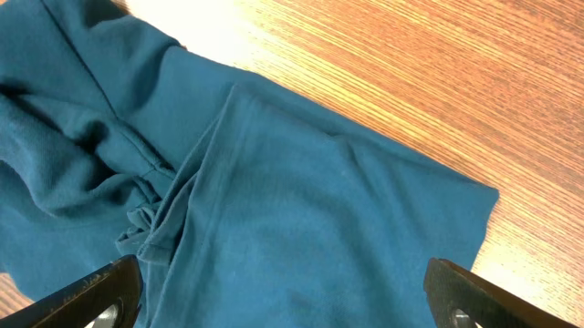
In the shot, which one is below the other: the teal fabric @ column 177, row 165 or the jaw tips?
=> the jaw tips
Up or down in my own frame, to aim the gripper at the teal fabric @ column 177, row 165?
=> down
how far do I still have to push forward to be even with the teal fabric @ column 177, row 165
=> 13.3 cm
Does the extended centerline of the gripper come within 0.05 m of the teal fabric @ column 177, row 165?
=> nope
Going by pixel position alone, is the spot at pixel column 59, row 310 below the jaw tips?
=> yep
